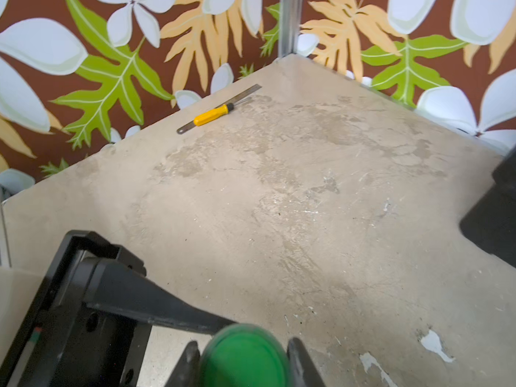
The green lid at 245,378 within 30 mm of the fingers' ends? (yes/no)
yes
